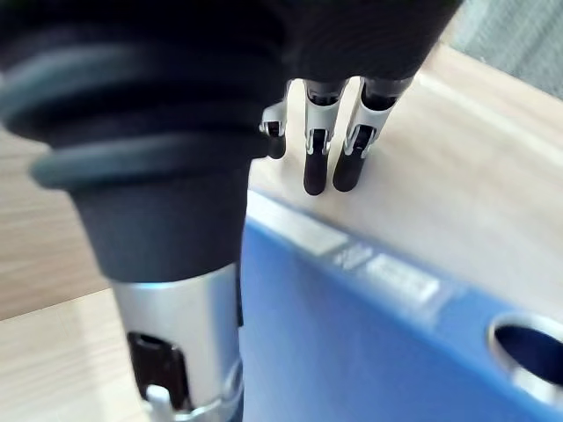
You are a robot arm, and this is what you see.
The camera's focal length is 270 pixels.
Where along the depth axis is the surface at column 180, row 331, counting from the camera?
[A] 1.8 inches
[B] 2.7 inches
[C] 1.2 inches
B
Where along the depth axis is the surface at column 299, row 221, counting from the camera?
[A] 6.7 inches
[B] 15.2 inches
[C] 10.1 inches
[D] 4.4 inches
A
Where along the depth axis is the surface at column 166, row 371, counting from the camera?
[A] 1.3 inches
[B] 2.7 inches
B
